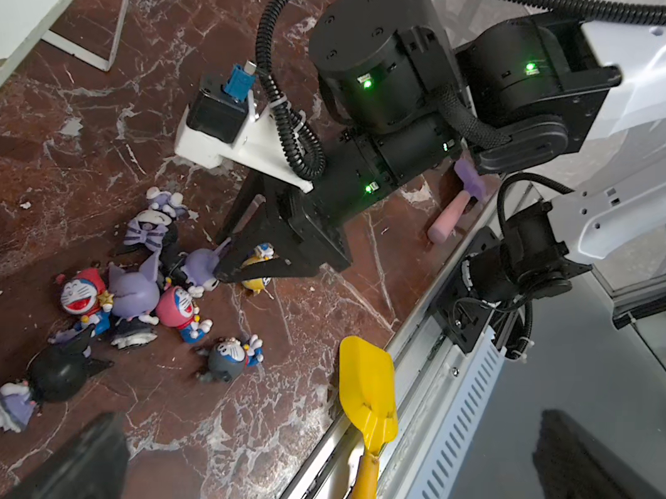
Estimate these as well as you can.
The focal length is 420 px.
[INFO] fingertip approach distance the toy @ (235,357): 18.4 centimetres.
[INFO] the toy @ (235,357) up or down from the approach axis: Down.
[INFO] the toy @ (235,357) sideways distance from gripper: Left: 7.3 centimetres.
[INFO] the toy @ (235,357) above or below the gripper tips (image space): Above.
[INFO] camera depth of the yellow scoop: 40.8 centimetres.
